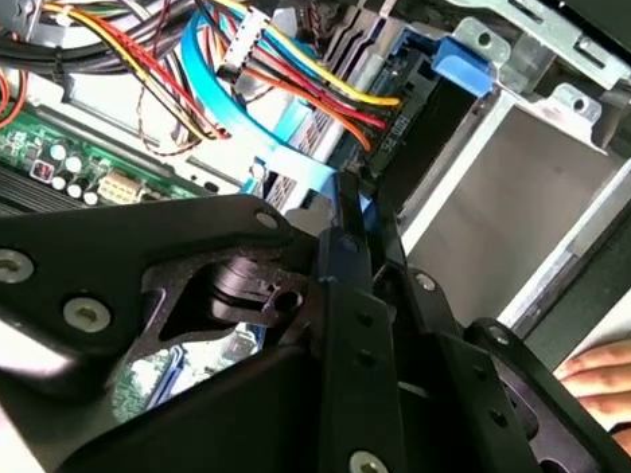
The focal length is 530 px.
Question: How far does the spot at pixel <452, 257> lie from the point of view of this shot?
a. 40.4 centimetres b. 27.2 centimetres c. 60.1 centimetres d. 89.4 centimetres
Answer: b

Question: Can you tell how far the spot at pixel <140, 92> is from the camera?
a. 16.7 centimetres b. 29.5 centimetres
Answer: b

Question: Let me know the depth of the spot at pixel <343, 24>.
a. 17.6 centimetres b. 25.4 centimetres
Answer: b

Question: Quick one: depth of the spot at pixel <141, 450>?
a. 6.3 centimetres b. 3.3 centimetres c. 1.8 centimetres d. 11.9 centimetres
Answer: a

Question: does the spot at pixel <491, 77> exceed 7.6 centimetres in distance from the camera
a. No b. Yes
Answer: b

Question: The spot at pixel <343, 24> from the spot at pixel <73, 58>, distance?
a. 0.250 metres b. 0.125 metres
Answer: b

